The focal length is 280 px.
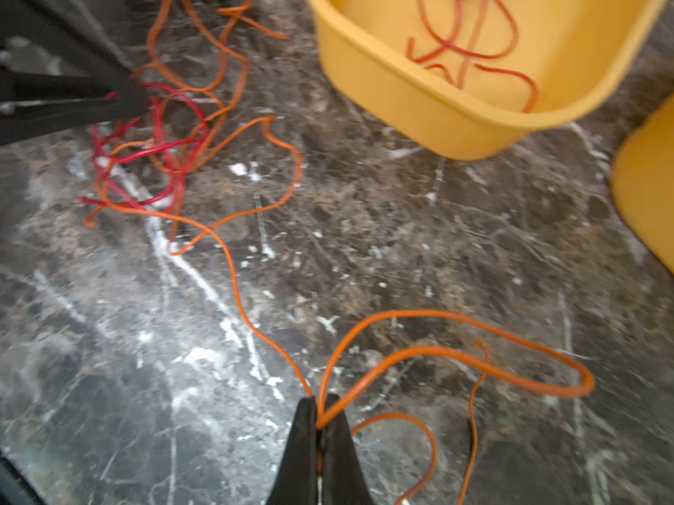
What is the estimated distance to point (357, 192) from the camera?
188 millimetres

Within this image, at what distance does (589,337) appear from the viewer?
18.5 centimetres

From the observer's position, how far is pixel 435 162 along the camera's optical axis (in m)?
0.193

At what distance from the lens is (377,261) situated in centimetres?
18.4

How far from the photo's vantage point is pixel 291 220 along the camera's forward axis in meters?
0.184

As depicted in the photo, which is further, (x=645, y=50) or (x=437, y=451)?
(x=645, y=50)

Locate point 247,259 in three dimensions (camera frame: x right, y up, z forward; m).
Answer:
(-0.058, -0.004, 0.180)

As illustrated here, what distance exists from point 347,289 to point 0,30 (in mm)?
196

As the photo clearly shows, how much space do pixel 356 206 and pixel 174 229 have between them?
0.120 m

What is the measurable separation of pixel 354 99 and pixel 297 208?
75 millimetres

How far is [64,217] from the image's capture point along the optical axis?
0.177m

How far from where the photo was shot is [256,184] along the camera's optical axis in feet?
0.608

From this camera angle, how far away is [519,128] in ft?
0.421

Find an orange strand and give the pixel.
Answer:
(237, 293)

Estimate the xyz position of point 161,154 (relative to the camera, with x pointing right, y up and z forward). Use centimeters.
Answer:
(-12.0, 6.2, 18.4)

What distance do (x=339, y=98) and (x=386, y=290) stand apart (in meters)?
0.126
